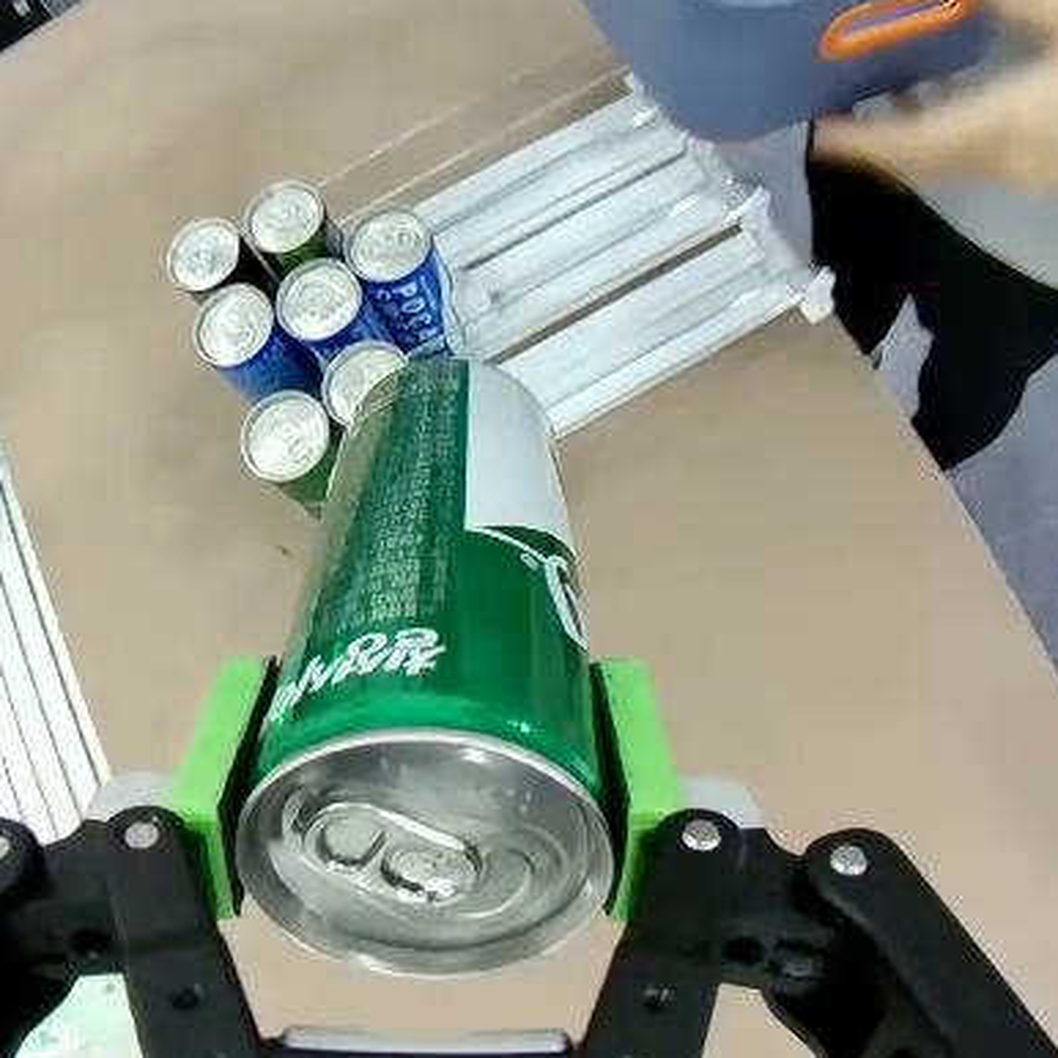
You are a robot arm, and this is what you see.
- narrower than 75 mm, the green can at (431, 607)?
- yes
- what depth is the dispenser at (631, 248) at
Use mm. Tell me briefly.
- The estimated depth of the dispenser at (631, 248) from the camera is 676 mm.
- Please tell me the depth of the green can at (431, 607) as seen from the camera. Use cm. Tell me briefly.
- Relative to the camera, the green can at (431, 607) sits at a depth of 12.5 cm.
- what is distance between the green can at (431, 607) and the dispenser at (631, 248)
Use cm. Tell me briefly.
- The distance separating the green can at (431, 607) and the dispenser at (631, 248) is roughly 59.3 cm.
